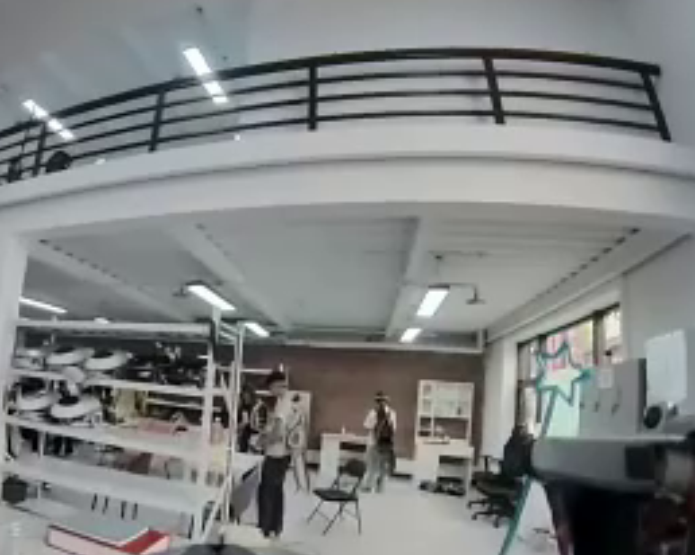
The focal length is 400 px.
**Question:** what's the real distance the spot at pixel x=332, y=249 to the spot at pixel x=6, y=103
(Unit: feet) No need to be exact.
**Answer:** 21 feet

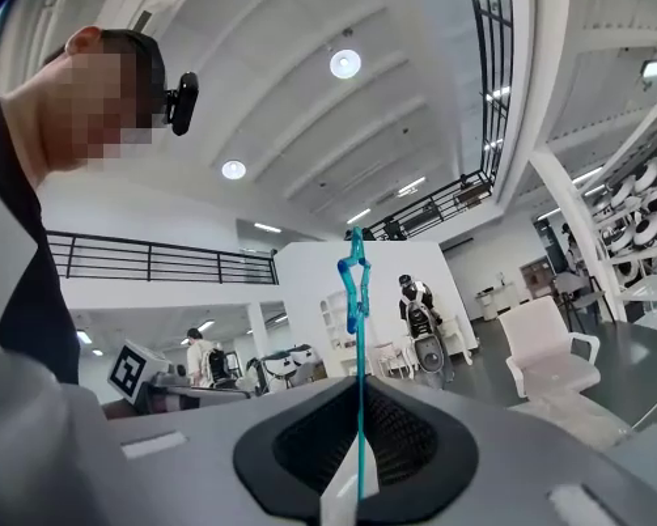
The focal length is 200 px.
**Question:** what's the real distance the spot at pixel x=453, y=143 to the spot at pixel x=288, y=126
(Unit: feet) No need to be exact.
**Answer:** 15 feet

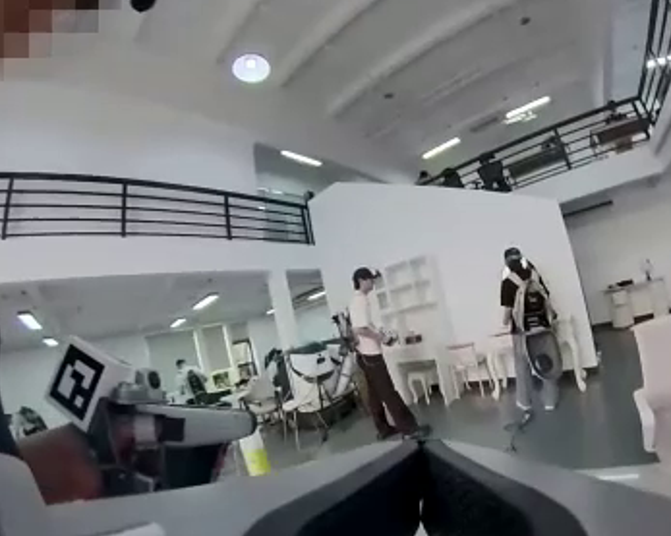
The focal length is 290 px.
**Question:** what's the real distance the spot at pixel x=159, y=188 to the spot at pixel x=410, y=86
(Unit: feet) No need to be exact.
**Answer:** 17 feet

